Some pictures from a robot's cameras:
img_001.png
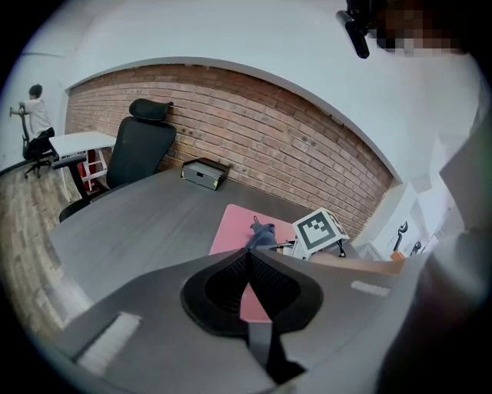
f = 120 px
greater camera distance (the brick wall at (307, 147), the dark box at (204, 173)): the brick wall
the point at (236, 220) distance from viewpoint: 424 millimetres
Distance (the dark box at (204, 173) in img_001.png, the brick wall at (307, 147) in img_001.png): 675 millimetres
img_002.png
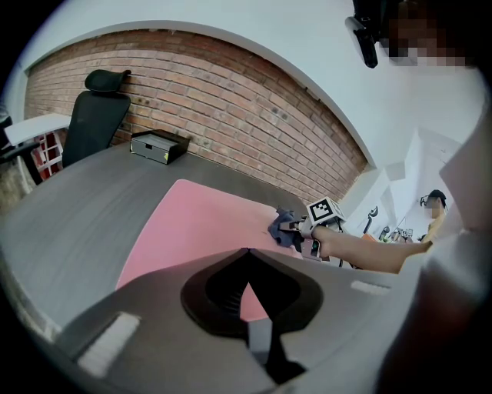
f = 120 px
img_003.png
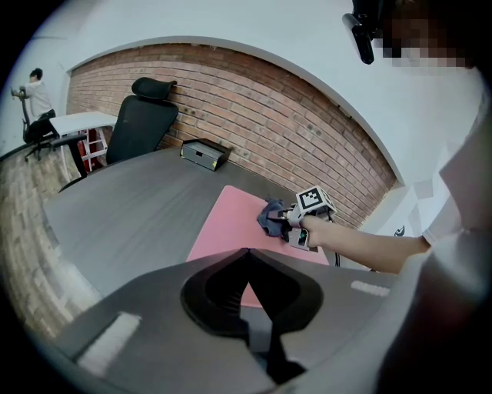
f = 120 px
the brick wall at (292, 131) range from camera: 660 millimetres
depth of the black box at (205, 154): 515 millimetres
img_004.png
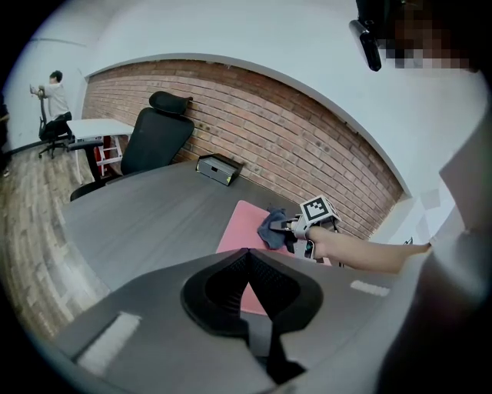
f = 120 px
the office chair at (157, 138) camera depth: 632 millimetres
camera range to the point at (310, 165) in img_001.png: 745 millimetres
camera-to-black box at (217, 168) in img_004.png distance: 576 millimetres
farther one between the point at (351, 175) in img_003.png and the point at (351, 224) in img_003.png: the point at (351, 224) in img_003.png
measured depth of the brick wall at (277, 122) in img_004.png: 668 millimetres
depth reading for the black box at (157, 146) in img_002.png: 385 millimetres
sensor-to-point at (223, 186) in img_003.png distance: 478 millimetres
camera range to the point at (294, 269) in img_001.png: 62 millimetres
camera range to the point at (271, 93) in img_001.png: 590 millimetres
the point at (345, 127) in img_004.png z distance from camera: 591 millimetres
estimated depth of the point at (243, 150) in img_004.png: 765 millimetres
